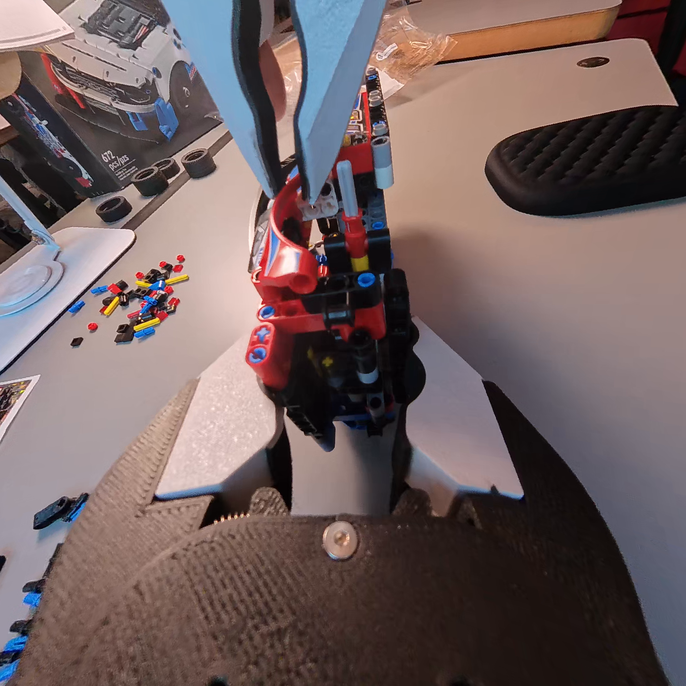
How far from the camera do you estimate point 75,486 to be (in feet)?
0.624

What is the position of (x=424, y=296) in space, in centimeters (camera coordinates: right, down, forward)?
(6.4, -3.6, 22.5)

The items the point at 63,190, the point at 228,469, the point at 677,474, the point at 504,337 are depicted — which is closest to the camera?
the point at 228,469

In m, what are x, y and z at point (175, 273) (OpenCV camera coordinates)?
(-0.177, -0.073, 0.304)

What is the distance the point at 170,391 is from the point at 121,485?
17.9cm

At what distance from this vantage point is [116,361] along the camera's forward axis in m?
0.248

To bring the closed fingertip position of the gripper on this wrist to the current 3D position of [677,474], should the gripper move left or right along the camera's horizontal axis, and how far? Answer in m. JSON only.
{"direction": "right", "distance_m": 0.158}

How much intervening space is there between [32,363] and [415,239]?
371mm

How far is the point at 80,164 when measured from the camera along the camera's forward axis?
1.391 feet

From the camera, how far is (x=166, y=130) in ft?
1.564

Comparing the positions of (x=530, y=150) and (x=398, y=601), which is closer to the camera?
(x=398, y=601)

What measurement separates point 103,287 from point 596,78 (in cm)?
64.6

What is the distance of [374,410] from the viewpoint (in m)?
0.116

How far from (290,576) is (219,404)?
0.161 ft

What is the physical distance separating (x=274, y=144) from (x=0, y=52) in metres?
0.379

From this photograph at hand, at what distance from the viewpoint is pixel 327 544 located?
50 millimetres

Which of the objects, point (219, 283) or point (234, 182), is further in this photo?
point (234, 182)

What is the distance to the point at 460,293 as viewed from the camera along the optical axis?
22.0cm

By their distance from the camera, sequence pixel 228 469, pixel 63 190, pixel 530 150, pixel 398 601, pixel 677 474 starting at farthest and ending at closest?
pixel 63 190 → pixel 530 150 → pixel 677 474 → pixel 228 469 → pixel 398 601

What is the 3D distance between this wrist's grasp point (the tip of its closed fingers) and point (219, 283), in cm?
18.2

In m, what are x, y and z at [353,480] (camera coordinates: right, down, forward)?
(0.006, 0.077, 0.162)

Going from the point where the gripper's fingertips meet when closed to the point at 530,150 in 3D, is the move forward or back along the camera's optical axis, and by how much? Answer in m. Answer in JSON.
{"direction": "forward", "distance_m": 0.120}

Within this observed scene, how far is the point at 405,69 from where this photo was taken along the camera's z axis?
445mm

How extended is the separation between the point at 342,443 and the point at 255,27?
178 mm

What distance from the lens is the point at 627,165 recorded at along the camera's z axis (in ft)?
0.765

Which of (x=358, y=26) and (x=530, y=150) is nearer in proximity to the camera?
(x=358, y=26)

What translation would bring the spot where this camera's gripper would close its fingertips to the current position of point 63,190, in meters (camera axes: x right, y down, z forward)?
(-1.660, -0.888, 1.556)
